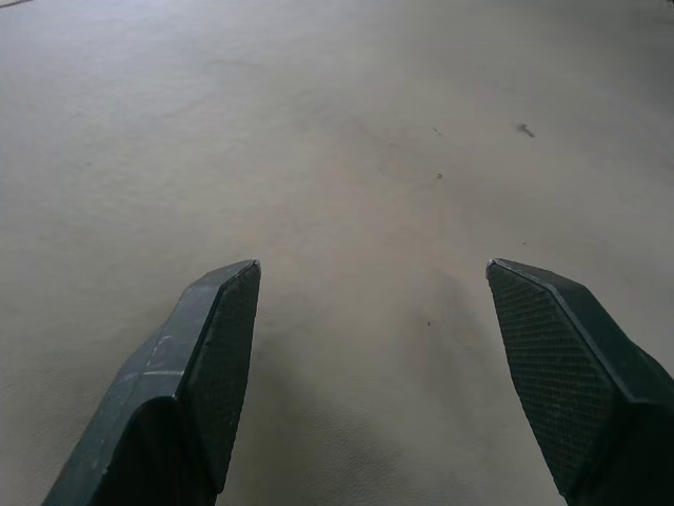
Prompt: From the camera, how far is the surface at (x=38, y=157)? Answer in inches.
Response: About 5.1 in from the camera.

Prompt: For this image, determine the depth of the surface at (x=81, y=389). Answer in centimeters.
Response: The depth is 8.8 cm.

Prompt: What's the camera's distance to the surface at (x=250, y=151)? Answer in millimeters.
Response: Somewhere near 141 mm.

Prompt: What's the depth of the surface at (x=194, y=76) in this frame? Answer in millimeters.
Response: About 161 mm from the camera.

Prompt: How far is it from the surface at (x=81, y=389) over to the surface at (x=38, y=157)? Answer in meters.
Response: It's about 0.083 m.

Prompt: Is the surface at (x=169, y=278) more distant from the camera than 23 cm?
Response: No.

